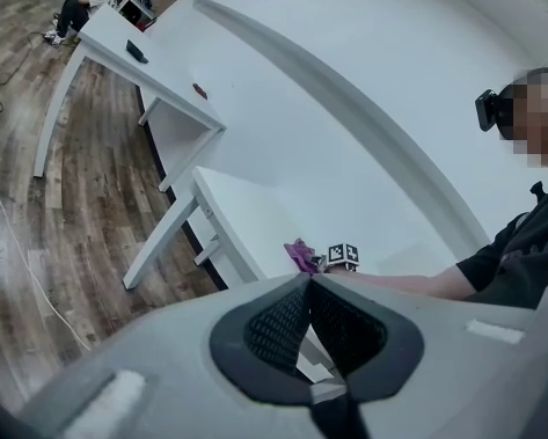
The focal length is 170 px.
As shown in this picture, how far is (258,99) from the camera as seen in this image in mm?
1041

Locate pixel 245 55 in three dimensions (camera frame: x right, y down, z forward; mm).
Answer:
(-303, -1312, 1071)

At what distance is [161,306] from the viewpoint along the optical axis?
2.776 feet

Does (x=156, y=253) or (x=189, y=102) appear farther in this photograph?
(x=189, y=102)

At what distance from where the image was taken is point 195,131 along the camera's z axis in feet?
3.973

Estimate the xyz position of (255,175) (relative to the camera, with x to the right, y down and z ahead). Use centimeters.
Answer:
(-11.9, -27.0, 107.2)

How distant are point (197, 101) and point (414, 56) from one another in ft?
4.546

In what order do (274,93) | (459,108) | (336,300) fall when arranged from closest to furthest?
(336,300)
(459,108)
(274,93)

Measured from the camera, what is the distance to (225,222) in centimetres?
45.8

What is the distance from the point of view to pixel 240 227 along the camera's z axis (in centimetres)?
47.8

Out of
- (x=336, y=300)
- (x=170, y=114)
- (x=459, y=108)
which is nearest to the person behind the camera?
(x=336, y=300)

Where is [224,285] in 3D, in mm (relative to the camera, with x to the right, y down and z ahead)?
(-341, 449, 1195)

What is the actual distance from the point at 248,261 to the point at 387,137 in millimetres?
938

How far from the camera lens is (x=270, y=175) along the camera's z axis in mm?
1036

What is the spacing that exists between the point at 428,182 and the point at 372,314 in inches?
40.81

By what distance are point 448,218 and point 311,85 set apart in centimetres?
117.2

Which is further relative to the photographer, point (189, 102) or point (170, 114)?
point (170, 114)

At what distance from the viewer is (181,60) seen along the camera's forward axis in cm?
134.0

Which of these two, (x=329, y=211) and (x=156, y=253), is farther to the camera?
(x=329, y=211)

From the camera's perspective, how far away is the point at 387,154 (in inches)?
30.78

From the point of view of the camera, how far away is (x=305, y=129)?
3.088ft

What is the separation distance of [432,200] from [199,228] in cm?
148.1

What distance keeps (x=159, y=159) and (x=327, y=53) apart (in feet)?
5.072
